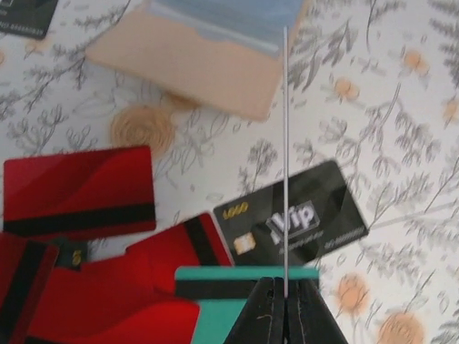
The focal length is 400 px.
Suppose someone pokes the red VIP card near column 81, row 194 so it slides left in the picture; does it go toward the centre or away from the centre of the frame?
A) toward the centre
B) away from the centre
Answer:
B
Reading the scene right to left like a line of text, which comes first, the black card near column 327, row 226 or the red VIP card near column 81, row 194?
A) the black card
B) the red VIP card
Answer:
A
For someone behind the camera facing the same way, is the black card near column 327, row 226 on their right-hand side?
A) yes
B) no
Answer:
A
